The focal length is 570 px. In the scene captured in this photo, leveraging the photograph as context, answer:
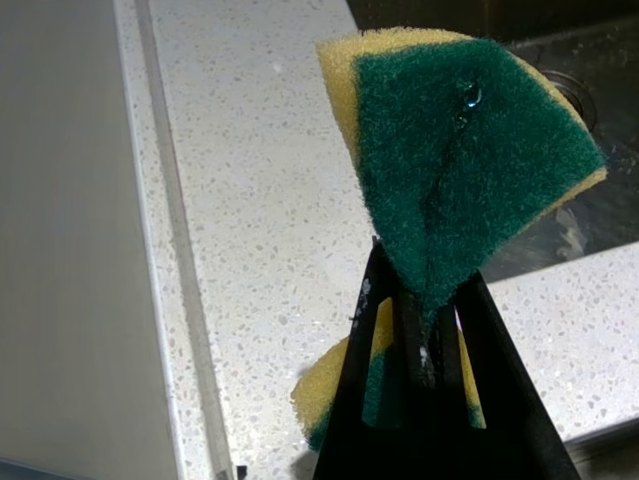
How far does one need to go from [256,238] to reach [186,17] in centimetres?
21.2

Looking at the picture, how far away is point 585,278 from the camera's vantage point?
1.043 ft

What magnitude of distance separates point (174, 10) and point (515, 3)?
394 mm

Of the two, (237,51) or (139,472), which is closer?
(139,472)

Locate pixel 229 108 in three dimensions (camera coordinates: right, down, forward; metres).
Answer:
(-0.062, -0.092, 0.415)

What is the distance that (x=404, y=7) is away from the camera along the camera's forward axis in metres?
0.623

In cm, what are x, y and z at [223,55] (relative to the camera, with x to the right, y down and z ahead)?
(-7.1, -13.7, 44.2)

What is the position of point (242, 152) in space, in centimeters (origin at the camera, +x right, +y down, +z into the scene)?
(-5.1, -5.8, 39.5)

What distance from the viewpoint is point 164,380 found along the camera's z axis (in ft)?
0.929

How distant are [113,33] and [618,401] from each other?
1.293 ft

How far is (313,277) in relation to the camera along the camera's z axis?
343 millimetres

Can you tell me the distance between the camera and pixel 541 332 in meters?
0.304

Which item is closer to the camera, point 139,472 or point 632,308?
point 139,472

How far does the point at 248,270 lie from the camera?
349 millimetres

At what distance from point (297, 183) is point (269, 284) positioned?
7.4cm

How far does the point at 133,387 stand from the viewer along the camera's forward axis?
0.776 ft

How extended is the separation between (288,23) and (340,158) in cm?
13.8

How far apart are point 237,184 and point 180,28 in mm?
158

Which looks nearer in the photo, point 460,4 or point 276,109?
point 276,109

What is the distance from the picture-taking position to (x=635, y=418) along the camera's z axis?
0.921ft

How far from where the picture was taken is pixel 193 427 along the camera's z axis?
272 millimetres

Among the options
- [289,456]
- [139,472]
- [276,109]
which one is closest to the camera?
[139,472]

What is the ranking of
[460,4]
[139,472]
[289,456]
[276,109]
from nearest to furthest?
[139,472] → [289,456] → [276,109] → [460,4]
